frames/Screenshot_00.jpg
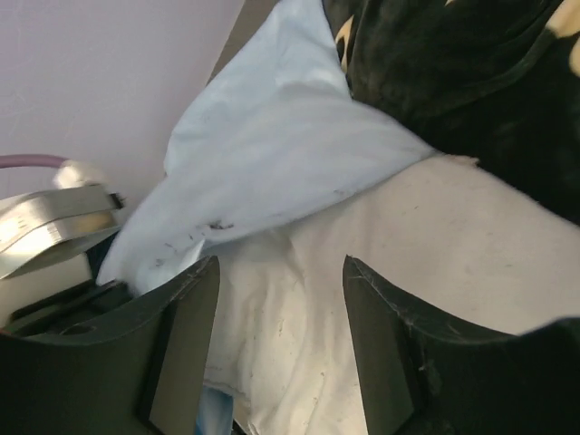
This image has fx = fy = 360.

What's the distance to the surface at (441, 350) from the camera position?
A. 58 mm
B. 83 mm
A. 58 mm
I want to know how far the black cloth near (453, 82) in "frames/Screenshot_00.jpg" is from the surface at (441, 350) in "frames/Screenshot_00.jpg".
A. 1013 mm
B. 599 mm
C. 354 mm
C. 354 mm
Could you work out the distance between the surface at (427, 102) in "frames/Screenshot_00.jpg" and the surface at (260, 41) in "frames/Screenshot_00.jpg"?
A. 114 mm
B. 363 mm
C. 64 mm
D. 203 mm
B. 363 mm
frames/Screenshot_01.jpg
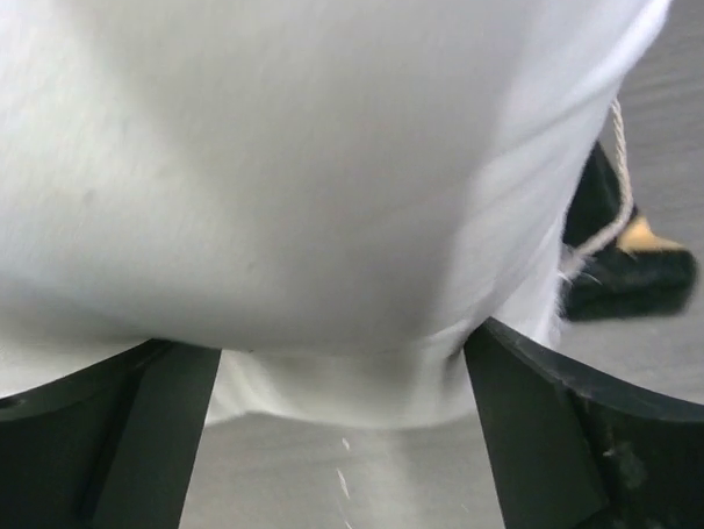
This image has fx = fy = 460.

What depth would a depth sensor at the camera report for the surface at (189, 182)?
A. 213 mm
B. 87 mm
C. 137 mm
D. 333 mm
B. 87 mm
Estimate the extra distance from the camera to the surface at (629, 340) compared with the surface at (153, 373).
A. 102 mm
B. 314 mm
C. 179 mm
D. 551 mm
C. 179 mm
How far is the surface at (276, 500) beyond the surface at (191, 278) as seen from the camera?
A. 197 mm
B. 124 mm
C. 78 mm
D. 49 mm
A. 197 mm
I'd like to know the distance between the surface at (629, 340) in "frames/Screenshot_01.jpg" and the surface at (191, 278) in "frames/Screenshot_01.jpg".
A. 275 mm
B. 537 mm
A. 275 mm
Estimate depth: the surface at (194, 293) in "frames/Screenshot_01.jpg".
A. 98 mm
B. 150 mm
A. 98 mm
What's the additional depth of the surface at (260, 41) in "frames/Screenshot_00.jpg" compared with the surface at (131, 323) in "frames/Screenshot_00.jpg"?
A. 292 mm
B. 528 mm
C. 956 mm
B. 528 mm
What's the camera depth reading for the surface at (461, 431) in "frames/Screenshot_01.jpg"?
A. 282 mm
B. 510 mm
A. 282 mm
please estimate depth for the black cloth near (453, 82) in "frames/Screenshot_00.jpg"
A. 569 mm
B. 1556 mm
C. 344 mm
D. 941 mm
C. 344 mm
